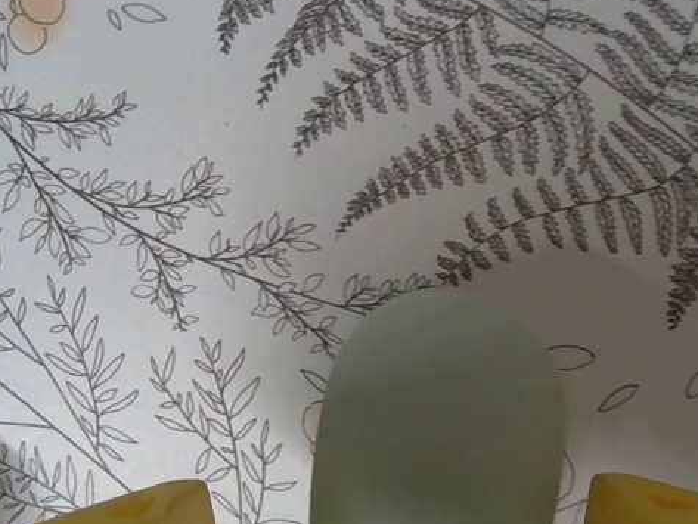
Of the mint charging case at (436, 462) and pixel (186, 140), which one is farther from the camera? Pixel (186, 140)
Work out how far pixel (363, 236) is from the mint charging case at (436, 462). About 1.9 inches
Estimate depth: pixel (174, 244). About 4.8 inches
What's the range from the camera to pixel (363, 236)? About 4.6 inches
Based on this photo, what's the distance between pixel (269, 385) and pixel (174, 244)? About 1.4 inches
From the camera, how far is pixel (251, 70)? About 4.7 inches
